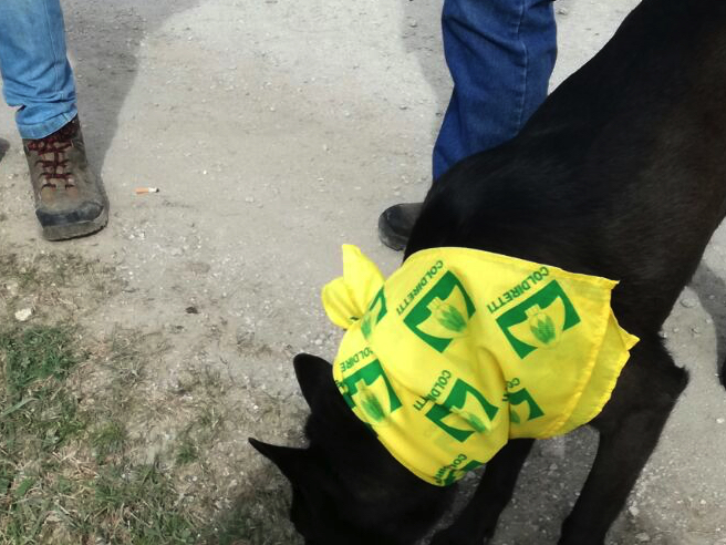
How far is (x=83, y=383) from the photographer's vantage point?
10.9 feet

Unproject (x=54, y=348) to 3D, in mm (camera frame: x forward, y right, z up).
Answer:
(3393, -841, -207)

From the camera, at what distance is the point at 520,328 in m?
2.25

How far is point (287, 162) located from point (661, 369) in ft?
6.15

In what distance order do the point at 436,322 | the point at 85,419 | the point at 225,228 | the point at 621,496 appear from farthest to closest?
the point at 225,228 > the point at 85,419 > the point at 621,496 > the point at 436,322

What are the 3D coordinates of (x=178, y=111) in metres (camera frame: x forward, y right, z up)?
(4.52, -0.66, 0.58)

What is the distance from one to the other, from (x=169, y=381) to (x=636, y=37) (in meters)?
1.44

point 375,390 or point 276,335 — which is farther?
point 276,335

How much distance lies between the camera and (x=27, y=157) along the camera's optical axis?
153 inches

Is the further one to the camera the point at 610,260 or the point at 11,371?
the point at 11,371

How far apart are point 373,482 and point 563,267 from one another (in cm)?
57

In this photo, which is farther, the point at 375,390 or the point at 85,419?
the point at 85,419

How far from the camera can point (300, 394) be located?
3288mm

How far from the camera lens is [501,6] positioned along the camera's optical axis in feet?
10.3

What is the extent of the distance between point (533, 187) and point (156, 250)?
5.01 ft

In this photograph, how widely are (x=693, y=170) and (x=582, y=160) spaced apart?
254mm

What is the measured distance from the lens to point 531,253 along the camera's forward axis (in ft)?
8.27

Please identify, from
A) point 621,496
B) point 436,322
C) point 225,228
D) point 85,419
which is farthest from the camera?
point 225,228

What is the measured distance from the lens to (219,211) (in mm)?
3963

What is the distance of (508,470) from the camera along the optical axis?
2.87 m

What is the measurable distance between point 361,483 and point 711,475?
1.09 m

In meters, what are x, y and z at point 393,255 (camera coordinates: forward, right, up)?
(3.81, 0.09, 0.05)

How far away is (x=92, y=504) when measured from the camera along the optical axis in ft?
9.90
